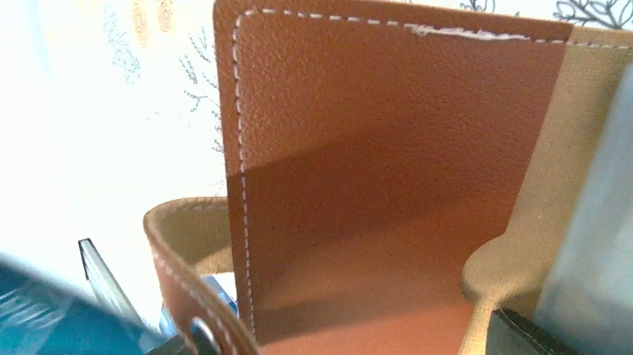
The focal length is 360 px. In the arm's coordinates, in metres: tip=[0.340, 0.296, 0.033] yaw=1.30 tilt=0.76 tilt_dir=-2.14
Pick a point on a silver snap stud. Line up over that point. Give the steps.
Silver snap stud: pixel (206, 343)
Where the gripper would land: (365, 330)
Offset right in the picture ≈ -0.005 m
Offset up in the picture ≈ 0.014 m (measured in the arm's xy plane; from this camera angle, the point appears below the landing spot)
Picture right, in the arm's axes = (cos(yaw), sin(yaw)) = (cos(1.30), sin(1.30)) = (0.267, 0.964)
Picture up, in the arm's axes = (-sin(yaw), cos(yaw)) = (-0.964, 0.267)
Move = offset right × picture right + offset up × picture up = -0.005 × (0.267, 0.964) + 0.014 × (-0.964, 0.267) = (-0.015, -0.001) m
New position = tip + move = (0.340, 0.296) + (-0.015, -0.001) = (0.325, 0.295) m
Distance to move = √((-0.015)² + (-0.001)²) = 0.015 m
Lined up before the move (within 0.02 m)? 0.015 < 0.02, so yes
